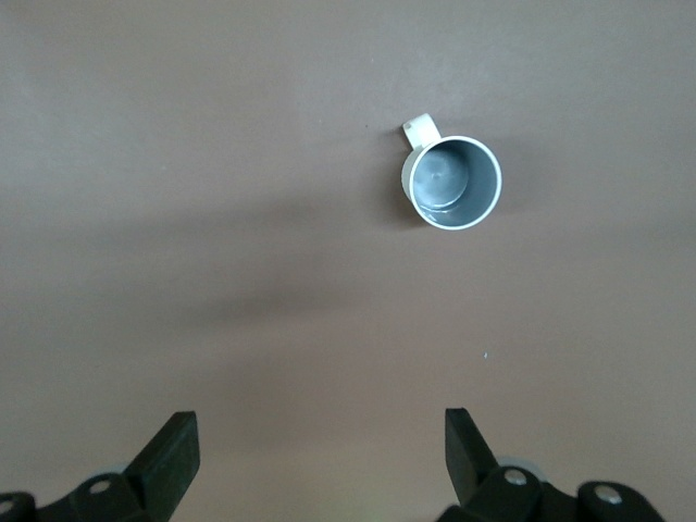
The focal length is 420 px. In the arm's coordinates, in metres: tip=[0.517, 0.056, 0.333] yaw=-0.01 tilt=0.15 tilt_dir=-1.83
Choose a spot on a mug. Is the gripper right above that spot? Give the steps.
Mug: at (452, 183)
Going straight down, the gripper lands at: (349, 238)
Error right in the picture: about 0.111 m
Error up in the picture: about 0.064 m
Picture right, in the arm's axes = (cos(yaw), sin(yaw)) = (cos(-0.01), sin(-0.01)) = (1.000, -0.010)
Picture up, in the arm's axes = (-sin(yaw), cos(yaw)) = (0.010, 1.000)
Move = error right * picture right + error up * picture up = 0.111 * (1.000, -0.010) + 0.064 * (0.010, 1.000) = (0.112, 0.063) m
New position = tip + move = (0.517, 0.056) + (0.112, 0.063) = (0.629, 0.119) m
Length of the move = sqrt(0.112^2 + 0.063^2) = 0.129 m
Lined up (within 0.02 m)? 0.129 >= 0.02, so no
